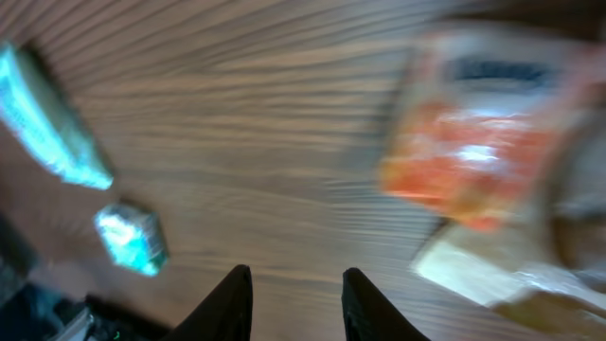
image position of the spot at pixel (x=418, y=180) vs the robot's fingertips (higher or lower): higher
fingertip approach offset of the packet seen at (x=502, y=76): 48 millimetres
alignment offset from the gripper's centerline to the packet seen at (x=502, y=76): 76 millimetres to the right, then 55 millimetres up
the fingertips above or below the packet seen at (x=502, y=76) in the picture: below
